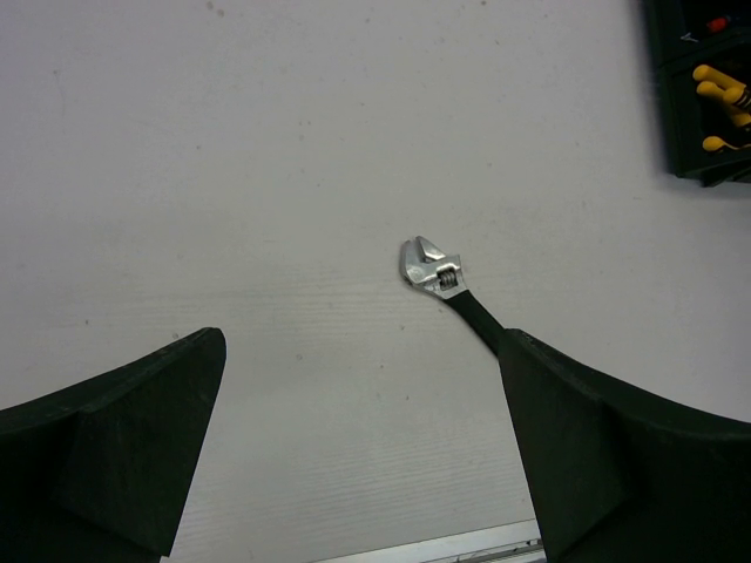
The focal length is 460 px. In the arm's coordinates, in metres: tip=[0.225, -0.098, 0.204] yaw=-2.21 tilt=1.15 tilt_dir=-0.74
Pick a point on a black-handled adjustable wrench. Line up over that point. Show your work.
Black-handled adjustable wrench: pixel (437, 275)
Going straight down, the gripper lands at: (313, 376)
Gap right in the picture ≈ 0.099 m
Gap up in the picture ≈ 0.083 m
Picture right, in the arm's axes = (cos(yaw), sin(yaw)) = (cos(-2.21), sin(-2.21)) = (-0.597, -0.803)
Picture up, in the arm's axes = (-sin(yaw), cos(yaw)) = (0.803, -0.597)
Move = gap right × picture right + gap up × picture up = 0.099 × (-0.597, -0.803) + 0.083 × (0.803, -0.597) = (0.008, -0.129) m
Goal = tip + move = (0.225, -0.098) + (0.008, -0.129) = (0.233, -0.227) m
Length of the move = √(0.008² + (-0.129)²) = 0.129 m
Lined up already (within 0.02 m)? 0.129 ≥ 0.02, so no
